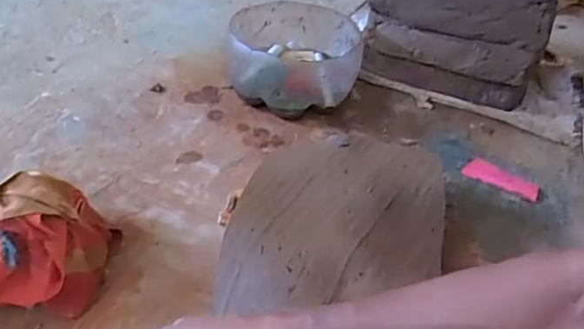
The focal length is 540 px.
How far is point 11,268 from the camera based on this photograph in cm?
56.5

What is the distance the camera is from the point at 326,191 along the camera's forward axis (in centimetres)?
70.3

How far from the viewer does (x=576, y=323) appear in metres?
0.374

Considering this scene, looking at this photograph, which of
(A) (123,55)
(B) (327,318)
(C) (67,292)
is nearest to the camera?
(B) (327,318)

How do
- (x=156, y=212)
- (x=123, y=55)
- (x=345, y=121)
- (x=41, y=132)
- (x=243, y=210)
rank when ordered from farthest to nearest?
1. (x=123, y=55)
2. (x=345, y=121)
3. (x=41, y=132)
4. (x=156, y=212)
5. (x=243, y=210)

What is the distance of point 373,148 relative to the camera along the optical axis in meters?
0.774

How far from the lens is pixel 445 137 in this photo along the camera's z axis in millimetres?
917

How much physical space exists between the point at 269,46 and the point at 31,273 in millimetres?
632

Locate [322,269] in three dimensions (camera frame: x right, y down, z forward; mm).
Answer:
(33, 113, 606)

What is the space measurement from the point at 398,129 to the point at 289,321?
0.566m

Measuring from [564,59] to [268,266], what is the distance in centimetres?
87.8

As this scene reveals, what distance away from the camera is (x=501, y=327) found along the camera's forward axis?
1.269 ft

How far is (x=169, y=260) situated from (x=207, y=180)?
0.475ft

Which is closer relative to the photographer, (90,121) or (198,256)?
(198,256)

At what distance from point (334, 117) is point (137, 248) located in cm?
40.3

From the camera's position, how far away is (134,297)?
645 mm

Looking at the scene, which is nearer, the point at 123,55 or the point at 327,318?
the point at 327,318

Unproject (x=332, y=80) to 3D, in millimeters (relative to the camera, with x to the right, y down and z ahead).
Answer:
(64, -136, 871)

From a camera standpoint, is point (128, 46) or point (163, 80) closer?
point (163, 80)

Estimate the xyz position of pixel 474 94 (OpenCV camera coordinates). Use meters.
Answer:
(0.324, -0.126, 0.975)

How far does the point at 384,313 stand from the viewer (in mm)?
409

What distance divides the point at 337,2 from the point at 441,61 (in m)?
0.452

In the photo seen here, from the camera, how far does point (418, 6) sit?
905 millimetres
